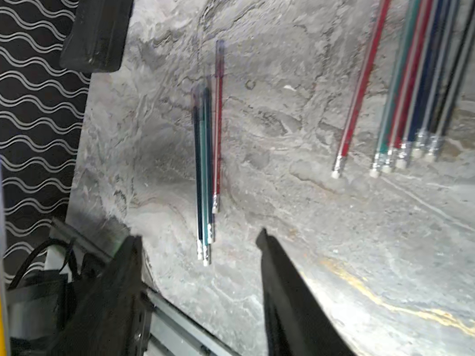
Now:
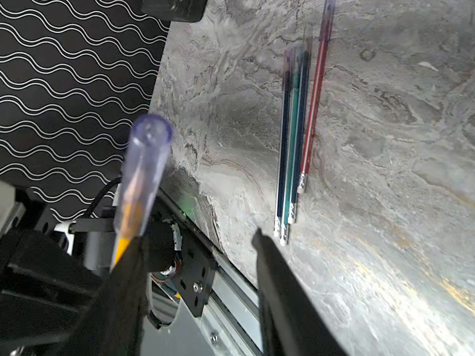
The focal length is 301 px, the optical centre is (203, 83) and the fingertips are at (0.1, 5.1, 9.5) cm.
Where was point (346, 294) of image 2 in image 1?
[259, 293]
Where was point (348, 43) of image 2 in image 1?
[236, 77]
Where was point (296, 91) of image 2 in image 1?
[203, 123]
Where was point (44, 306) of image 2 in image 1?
out of view
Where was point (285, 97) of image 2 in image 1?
[195, 129]
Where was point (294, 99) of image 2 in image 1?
[202, 130]
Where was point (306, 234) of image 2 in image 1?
[223, 249]
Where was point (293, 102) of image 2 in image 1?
[202, 133]
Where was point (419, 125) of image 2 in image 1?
[290, 135]
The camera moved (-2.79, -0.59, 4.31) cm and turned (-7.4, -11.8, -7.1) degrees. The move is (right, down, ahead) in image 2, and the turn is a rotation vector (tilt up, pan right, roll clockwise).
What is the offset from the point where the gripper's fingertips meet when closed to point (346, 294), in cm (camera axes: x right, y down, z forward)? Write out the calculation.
In image 1: (259, 293)
Lens distortion: small
Without the rotation = (259, 293) rotated by (7.4, 11.8, 7.1) degrees = (295, 257)
Parallax in x = 295 − 346 = -51 px
Pixels from centre = 295 − 203 = 92 px
Depth = (focal length × move right − pixels from centre × move ahead) / parallax = (301 × (-2.79) − 92 × 4.31) / (-51) = (-839.79 − 396.52) / (-51) = -1236.31 / (-51) = 24.2 cm
Right of the camera ≈ 11.6 cm
Down from the camera ≈ 15.8 cm
From the fingertips = (right, down, depth) − fingertips = (11.6, 15.8, 24.2) − (0.1, 5.1, 9.5) = (11.5, 10.7, 14.7) cm
Between the fingers? no
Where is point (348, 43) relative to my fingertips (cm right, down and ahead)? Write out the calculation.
In image 1: (236, 77)
Lens distortion: small
Without the rotation = (236, 77) rotated by (7.4, 11.8, 7.1) degrees = (305, 45)
Parallax in x = 305 − 348 = -43 px
Pixels from centre = 305 − 203 = 102 px
Depth = (focal length × move right − pixels from centre × move ahead) / parallax = (301 × (-2.79) − 102 × 4.31) / (-43) = (-839.79 − 439.62) / (-43) = -1279.41 / (-43) = 29.8 cm
Right of the camera ≈ 14.3 cm
Down from the camera ≈ -3.7 cm
From the fingertips = (right, down, depth) − fingertips = (14.3, -3.7, 29.8) − (0.1, 5.1, 9.5) = (14.2, -8.8, 20.3) cm
Between the fingers? no
